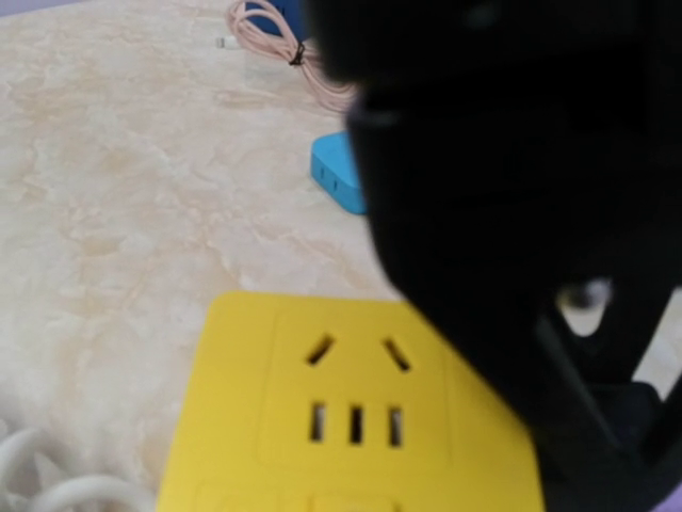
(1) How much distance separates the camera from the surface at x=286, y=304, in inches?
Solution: 4.0
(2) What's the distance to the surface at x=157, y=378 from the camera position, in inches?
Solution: 7.6
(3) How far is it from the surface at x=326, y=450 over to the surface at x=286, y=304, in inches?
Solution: 1.2
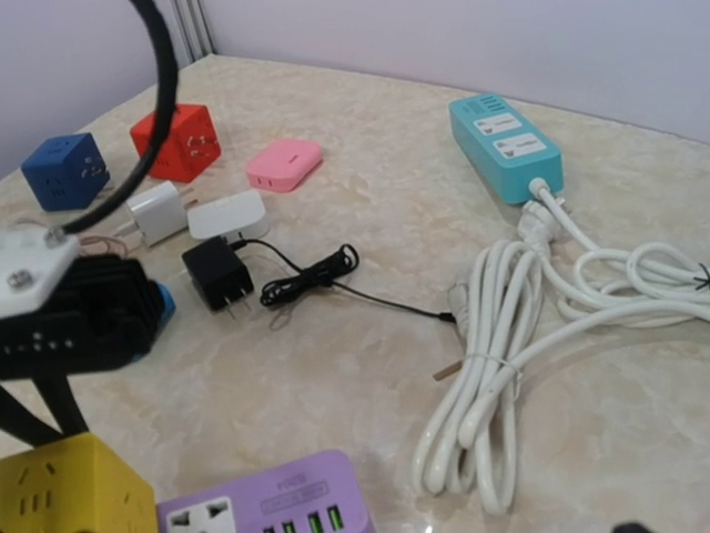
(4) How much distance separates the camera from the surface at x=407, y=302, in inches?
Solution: 15.0
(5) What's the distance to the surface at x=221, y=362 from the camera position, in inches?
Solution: 14.4
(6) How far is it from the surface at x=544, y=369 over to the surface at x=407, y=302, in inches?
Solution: 4.1
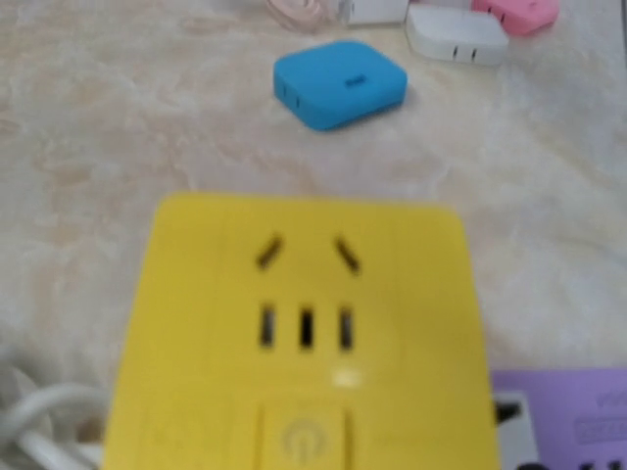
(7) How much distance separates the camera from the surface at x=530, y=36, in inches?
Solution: 13.7
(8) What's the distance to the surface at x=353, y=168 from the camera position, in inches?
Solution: 9.4
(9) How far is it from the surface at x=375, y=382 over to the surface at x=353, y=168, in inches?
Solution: 6.9
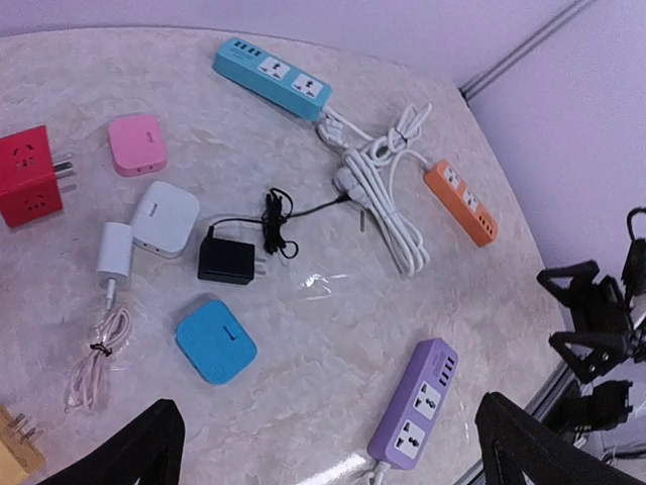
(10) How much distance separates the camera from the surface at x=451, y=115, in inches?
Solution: 27.8
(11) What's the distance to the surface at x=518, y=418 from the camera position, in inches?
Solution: 2.9
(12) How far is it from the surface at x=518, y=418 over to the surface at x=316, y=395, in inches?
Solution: 11.2
